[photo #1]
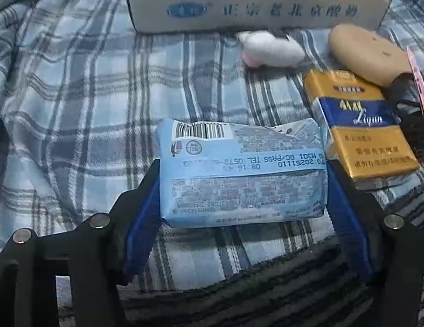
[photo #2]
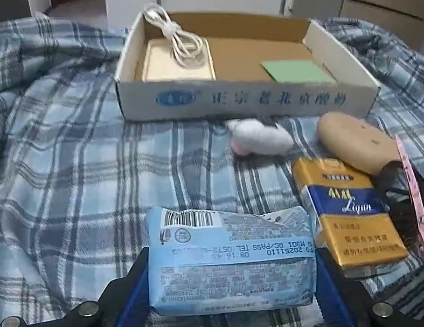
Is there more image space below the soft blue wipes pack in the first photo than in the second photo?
yes

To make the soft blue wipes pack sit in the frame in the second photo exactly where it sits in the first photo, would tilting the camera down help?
yes

